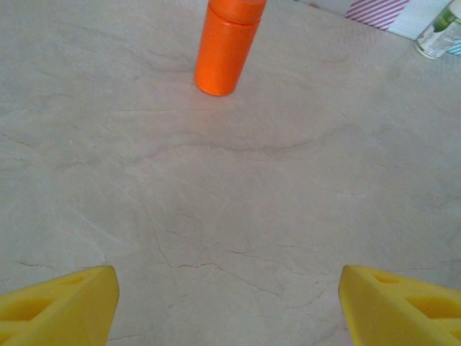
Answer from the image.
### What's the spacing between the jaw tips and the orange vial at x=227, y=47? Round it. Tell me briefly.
The straight-line distance between the gripper tips and the orange vial at x=227, y=47 is 9in.

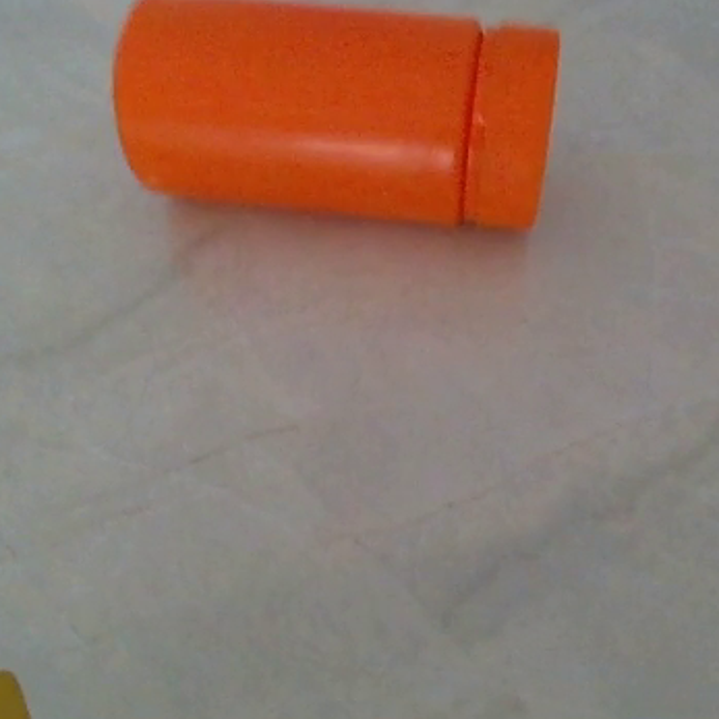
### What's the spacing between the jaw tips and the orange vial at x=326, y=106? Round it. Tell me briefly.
The straight-line distance between the gripper tips and the orange vial at x=326, y=106 is 6in.

